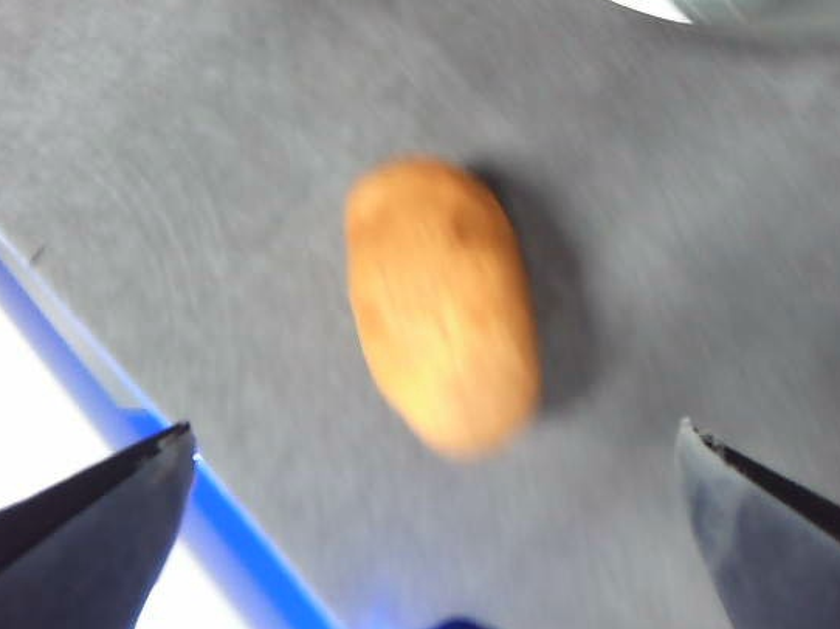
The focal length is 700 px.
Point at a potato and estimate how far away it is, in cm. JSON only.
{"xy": [442, 302], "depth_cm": 20.5}
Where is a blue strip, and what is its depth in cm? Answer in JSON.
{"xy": [231, 530], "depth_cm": 27.3}
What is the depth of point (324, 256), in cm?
27.0
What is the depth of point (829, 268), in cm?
22.9
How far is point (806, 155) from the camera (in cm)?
23.2
